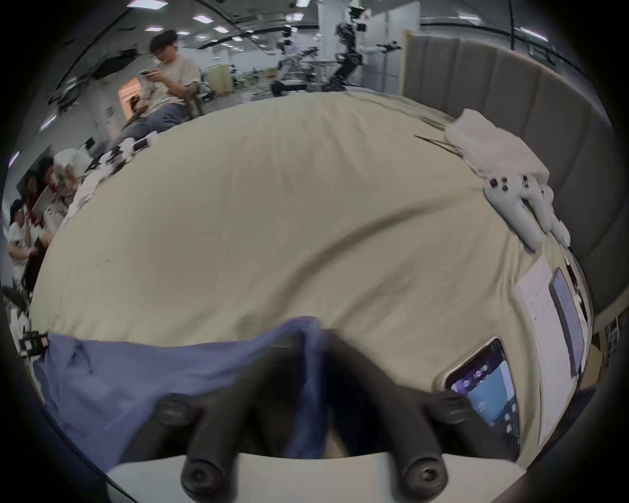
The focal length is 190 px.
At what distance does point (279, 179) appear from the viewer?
196 millimetres

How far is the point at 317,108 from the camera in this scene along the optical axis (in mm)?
391

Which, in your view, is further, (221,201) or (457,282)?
(221,201)

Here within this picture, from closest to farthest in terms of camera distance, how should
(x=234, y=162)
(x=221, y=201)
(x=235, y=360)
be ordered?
(x=235, y=360)
(x=221, y=201)
(x=234, y=162)

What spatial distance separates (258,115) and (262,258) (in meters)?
0.45

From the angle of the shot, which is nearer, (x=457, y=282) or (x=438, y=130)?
(x=457, y=282)

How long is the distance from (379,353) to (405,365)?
0.02 m

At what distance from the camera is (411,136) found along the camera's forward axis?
0.28 m

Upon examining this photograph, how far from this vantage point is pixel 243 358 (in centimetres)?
9.0

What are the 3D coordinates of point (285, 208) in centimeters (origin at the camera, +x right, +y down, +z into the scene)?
(-2.7, -4.0, 16.8)

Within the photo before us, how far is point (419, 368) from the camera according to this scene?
9.0 centimetres

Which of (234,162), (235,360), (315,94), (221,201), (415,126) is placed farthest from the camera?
(315,94)

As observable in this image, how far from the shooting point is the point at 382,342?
10.2 cm

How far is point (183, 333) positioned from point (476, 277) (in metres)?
0.24

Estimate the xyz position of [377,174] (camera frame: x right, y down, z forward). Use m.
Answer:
(0.074, -0.091, 0.199)

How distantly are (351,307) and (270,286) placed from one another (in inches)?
2.22

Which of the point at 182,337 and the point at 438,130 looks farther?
the point at 438,130

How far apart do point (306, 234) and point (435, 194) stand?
0.16 meters

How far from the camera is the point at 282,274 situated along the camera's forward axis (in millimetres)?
130

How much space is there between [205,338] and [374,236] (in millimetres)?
149

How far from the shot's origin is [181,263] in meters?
0.14

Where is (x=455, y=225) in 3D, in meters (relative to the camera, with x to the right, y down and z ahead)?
(0.144, -0.027, 0.154)

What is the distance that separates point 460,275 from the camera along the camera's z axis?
123mm
